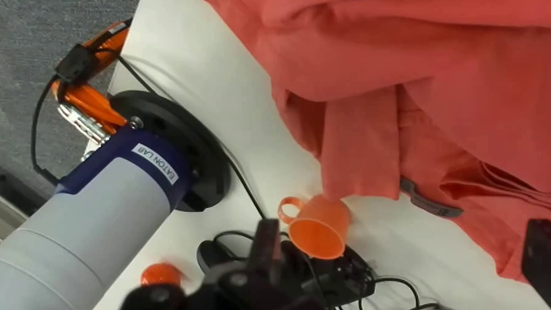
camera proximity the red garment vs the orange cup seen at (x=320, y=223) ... The red garment
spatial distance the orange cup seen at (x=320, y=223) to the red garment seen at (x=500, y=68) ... 21.5 cm
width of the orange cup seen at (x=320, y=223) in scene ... 6.6 cm
